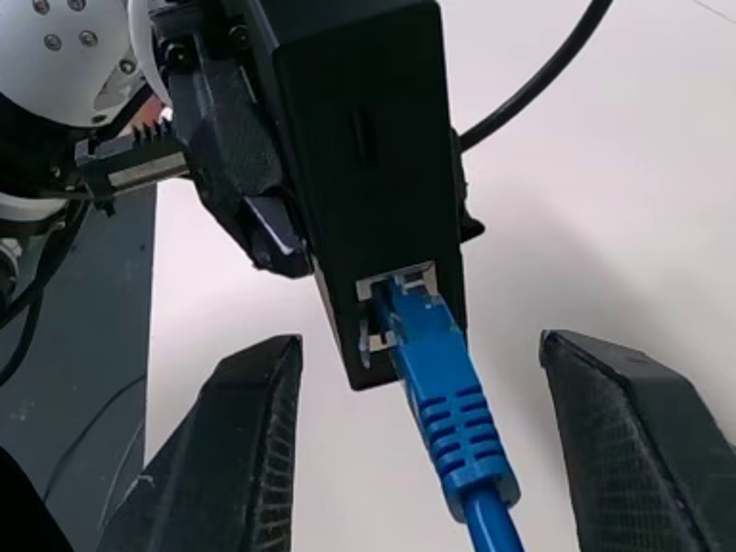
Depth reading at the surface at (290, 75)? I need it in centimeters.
10.0cm
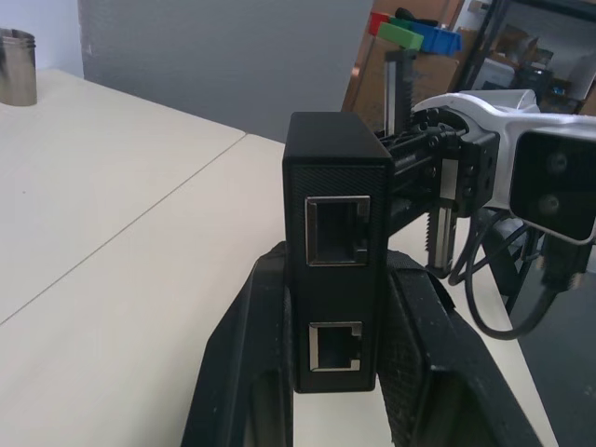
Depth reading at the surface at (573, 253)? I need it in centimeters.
15.4cm
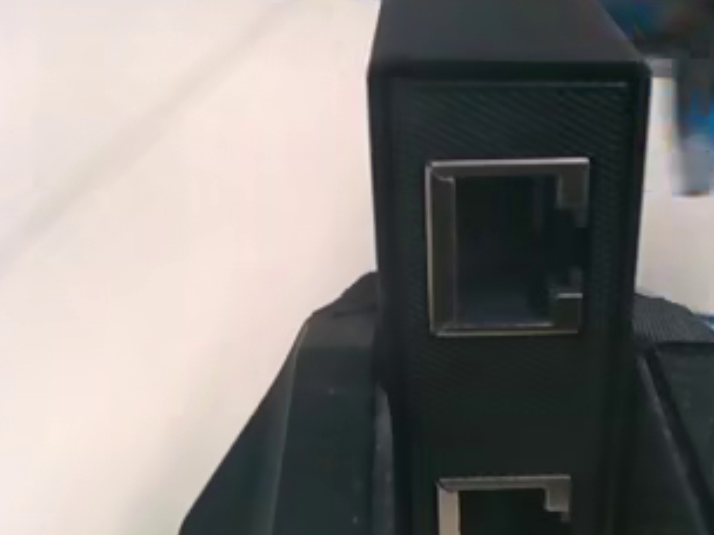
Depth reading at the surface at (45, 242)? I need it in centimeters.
38.9cm
